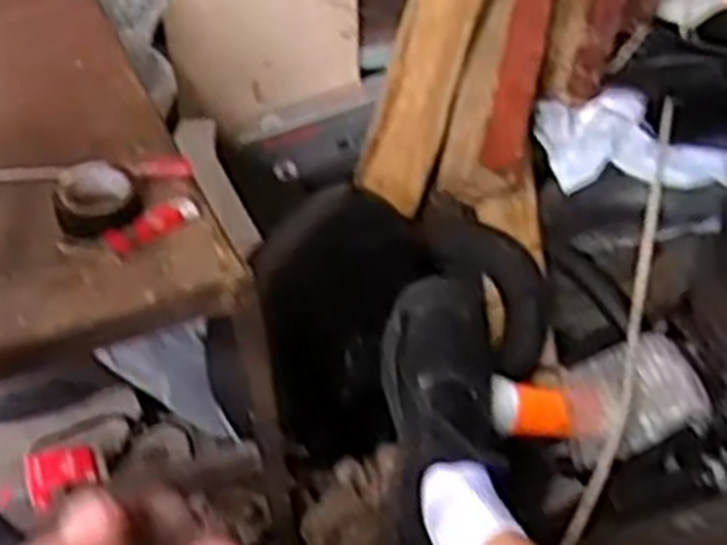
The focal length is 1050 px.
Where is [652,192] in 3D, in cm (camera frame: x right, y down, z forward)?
(31.0, -8.5, 113.4)

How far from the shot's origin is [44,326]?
0.74 meters

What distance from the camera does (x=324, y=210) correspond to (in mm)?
1067

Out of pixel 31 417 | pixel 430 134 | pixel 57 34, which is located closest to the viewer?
pixel 57 34

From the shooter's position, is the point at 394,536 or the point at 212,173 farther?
the point at 212,173

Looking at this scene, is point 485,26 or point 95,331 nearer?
point 95,331

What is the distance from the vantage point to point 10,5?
3.581 feet

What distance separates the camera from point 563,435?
104.4 centimetres

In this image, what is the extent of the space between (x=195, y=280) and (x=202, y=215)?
7.1cm

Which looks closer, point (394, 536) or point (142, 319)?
point (142, 319)

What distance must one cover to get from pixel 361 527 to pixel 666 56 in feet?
1.91

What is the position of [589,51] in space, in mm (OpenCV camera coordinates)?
(264, -259, 1236)

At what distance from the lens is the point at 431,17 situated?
1.24 metres

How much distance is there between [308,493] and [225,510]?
3.18 inches

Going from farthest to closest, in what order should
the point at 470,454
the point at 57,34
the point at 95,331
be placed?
the point at 57,34 > the point at 470,454 > the point at 95,331

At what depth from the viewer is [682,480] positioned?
1050mm

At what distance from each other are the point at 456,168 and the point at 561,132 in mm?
136

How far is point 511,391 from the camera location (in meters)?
1.02

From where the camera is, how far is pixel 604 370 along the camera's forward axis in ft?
3.47

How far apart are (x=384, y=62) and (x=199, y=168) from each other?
0.898ft

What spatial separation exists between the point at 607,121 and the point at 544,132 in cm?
7.4

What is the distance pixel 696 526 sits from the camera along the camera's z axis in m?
0.99

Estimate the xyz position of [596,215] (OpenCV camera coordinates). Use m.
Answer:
(0.261, -0.064, 1.188)
